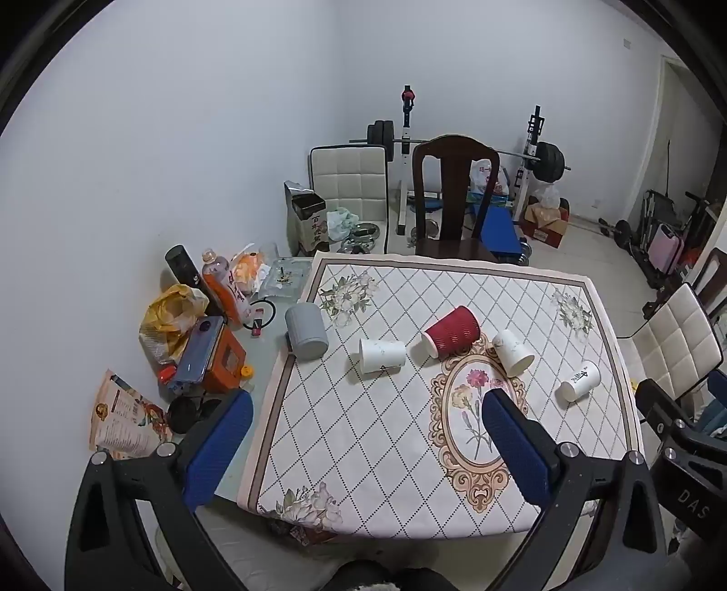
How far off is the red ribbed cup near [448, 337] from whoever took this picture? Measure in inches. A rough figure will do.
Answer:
Approx. 22 inches
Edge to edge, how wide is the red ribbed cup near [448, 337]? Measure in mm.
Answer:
Approx. 80 millimetres
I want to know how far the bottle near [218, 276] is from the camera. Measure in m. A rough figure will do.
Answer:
Approx. 0.55 metres
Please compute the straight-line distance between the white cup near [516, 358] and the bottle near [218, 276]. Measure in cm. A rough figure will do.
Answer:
Approx. 65 centimetres
